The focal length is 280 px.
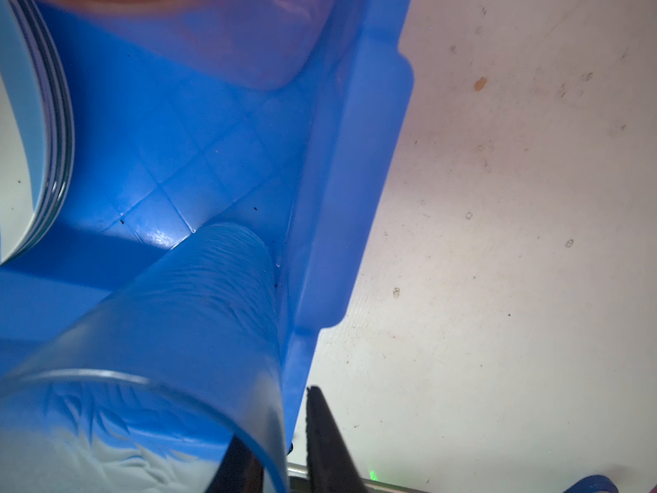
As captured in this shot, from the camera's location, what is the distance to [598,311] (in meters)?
0.246

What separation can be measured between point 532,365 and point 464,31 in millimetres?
241

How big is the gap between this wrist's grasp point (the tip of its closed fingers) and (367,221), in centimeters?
6.5

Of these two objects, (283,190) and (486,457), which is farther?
(486,457)

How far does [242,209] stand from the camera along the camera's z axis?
18.0cm

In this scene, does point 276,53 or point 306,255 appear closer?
point 306,255

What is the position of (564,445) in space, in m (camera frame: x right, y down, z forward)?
(0.211, 0.169, 0.288)

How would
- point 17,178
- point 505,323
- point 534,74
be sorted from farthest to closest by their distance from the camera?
point 505,323
point 534,74
point 17,178

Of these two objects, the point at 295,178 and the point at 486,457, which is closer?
the point at 295,178

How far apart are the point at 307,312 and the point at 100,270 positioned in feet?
0.572

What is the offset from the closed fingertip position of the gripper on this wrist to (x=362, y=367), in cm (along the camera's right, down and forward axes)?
(4.2, 4.5, 14.4)

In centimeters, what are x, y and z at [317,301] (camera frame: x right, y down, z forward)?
(-0.5, 1.9, 10.5)

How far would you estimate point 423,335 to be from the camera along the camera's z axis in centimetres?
23.4

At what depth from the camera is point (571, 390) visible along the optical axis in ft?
0.880

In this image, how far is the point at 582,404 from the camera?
0.274m

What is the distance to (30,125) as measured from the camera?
0.115 meters

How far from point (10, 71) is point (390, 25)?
168mm

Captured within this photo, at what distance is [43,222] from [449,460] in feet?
1.219

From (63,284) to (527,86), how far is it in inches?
13.14

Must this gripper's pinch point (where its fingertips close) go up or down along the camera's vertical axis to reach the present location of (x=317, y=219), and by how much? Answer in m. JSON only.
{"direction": "up", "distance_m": 0.059}

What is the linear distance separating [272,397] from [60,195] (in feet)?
0.552

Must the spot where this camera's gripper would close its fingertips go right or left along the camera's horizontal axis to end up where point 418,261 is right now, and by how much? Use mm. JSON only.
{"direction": "right", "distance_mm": 79}

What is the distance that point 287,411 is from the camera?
11.9 cm

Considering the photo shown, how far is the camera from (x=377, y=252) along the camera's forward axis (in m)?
0.208

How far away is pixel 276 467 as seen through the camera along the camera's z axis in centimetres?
6.0

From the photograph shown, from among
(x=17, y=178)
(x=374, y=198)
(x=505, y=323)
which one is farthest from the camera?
(x=505, y=323)

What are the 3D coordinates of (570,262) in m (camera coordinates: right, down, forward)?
(0.173, 0.011, 0.230)
